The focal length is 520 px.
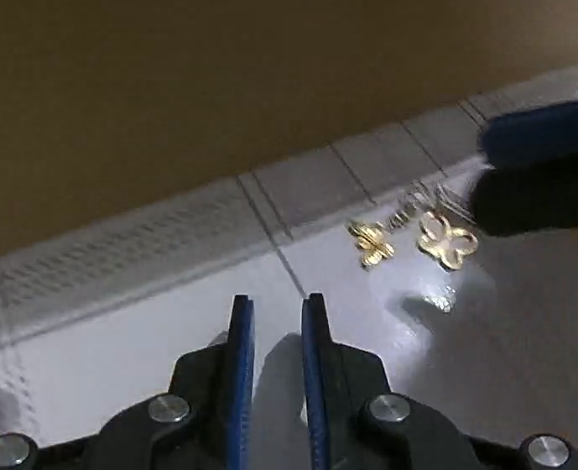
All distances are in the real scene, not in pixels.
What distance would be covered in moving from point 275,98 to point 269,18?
0.028 meters

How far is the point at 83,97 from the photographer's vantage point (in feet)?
0.358

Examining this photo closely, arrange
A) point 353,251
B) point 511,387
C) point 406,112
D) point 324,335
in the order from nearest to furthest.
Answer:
point 324,335 → point 511,387 → point 353,251 → point 406,112

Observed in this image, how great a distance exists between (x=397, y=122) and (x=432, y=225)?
0.147ft

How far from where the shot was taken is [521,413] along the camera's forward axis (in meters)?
0.123

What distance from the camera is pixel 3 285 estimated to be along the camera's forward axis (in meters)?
0.132

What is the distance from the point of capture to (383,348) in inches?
5.22

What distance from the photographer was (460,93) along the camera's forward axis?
7.28 inches

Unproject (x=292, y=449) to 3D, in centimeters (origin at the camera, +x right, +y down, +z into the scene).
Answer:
(0.1, 5.1, 11.6)

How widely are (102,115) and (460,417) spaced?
117mm

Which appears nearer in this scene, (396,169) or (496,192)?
(496,192)

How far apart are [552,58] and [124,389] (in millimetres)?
210

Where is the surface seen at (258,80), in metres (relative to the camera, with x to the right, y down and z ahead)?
(-0.008, -0.041, 0.131)

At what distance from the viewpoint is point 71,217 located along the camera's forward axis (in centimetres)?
14.0

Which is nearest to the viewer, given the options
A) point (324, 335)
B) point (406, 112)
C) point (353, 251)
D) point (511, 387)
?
point (324, 335)

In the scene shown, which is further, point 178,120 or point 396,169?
point 396,169

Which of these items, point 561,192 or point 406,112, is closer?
point 561,192

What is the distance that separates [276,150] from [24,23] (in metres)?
0.089

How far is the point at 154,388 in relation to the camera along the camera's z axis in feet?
0.400

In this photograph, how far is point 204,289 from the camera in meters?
0.139

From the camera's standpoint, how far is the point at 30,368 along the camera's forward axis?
0.120m

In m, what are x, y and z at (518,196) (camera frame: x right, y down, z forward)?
(0.056, -0.008, 0.118)

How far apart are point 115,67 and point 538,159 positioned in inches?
3.88
